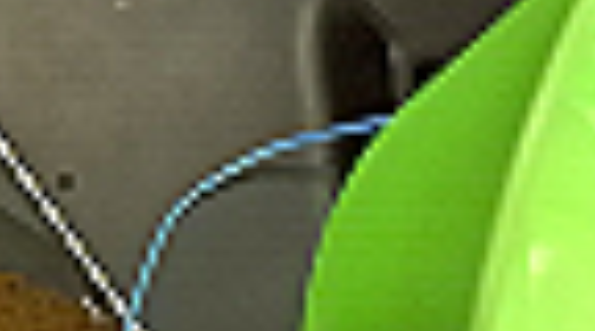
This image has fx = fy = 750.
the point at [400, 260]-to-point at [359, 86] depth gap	0.30 meters
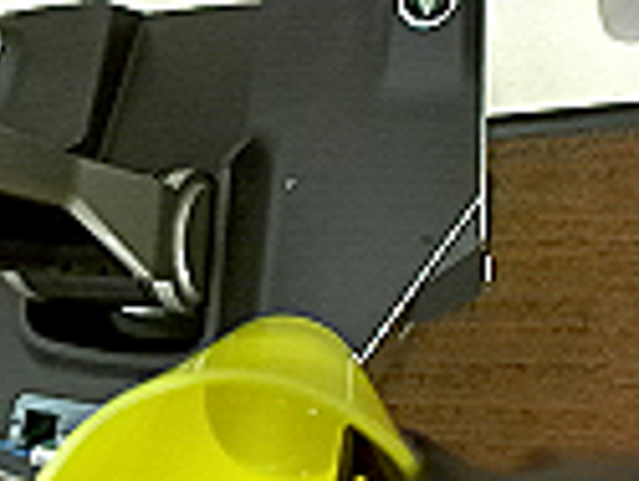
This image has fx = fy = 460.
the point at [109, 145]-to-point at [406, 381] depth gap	0.26 meters
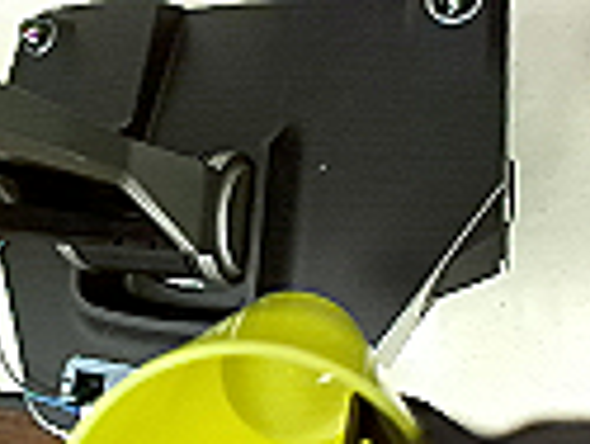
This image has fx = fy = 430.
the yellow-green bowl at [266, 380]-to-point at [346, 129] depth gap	0.27 meters
